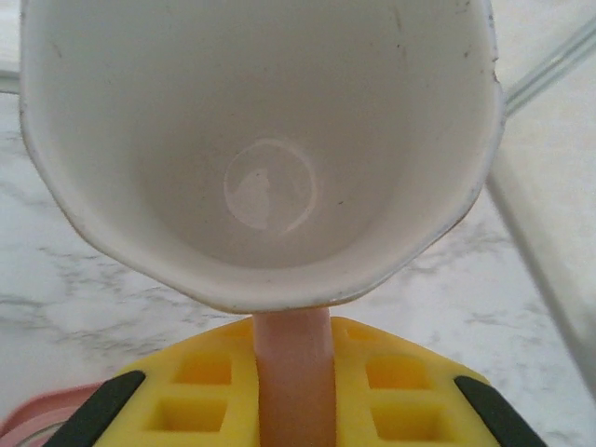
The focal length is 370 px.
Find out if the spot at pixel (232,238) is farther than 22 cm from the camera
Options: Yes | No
No
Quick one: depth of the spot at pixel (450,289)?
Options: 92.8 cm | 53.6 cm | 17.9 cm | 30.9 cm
53.6 cm
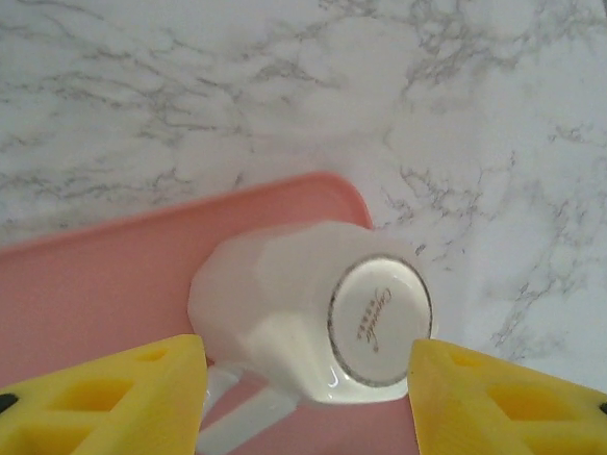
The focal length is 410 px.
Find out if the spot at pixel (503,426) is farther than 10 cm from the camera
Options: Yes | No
No
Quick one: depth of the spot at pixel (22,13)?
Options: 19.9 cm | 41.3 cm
19.9 cm
